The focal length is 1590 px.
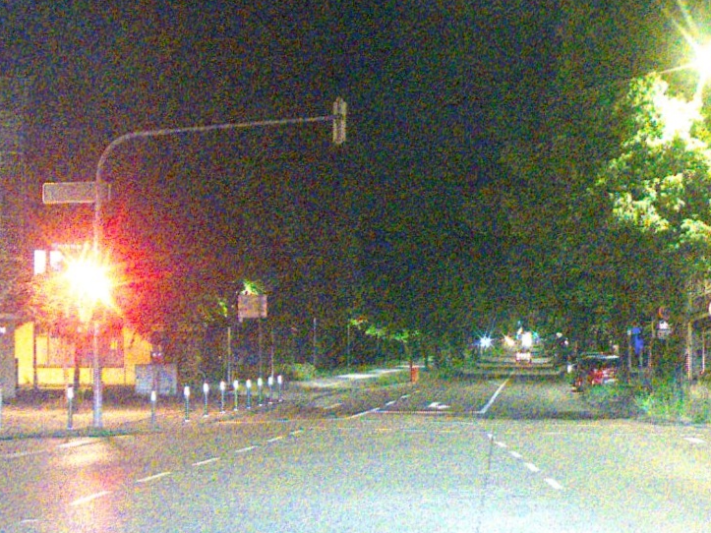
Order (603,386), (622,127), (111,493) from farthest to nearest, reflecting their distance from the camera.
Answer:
1. (603,386)
2. (622,127)
3. (111,493)

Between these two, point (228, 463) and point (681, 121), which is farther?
point (681, 121)

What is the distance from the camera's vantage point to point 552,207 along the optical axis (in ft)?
144

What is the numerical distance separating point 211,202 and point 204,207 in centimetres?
619

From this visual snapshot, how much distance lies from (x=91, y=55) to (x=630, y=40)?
84.7ft

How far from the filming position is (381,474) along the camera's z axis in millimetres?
20475

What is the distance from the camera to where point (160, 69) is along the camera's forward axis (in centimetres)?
6198

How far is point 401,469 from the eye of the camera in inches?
843

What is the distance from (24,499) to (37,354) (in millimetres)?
65614

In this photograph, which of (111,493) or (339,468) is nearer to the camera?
(111,493)

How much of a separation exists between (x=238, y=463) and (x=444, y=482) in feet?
13.4

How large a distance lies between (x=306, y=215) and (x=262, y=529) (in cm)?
5023

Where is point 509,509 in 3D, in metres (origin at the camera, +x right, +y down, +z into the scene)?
(1.53, 2.31, 15.66)

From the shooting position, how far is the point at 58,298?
143 feet

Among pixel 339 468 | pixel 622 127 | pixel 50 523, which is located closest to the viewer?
pixel 50 523

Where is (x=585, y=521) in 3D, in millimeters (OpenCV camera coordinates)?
(2110, 2233, 14413)

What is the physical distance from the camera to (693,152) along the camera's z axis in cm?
3836

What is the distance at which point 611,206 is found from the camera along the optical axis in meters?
39.3

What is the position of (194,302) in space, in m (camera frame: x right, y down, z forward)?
(-5.94, 1.28, 59.64)

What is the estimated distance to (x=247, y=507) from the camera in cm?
1558

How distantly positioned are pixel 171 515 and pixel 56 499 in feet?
7.93

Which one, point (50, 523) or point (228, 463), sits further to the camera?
point (228, 463)

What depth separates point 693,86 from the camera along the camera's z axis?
42388 mm
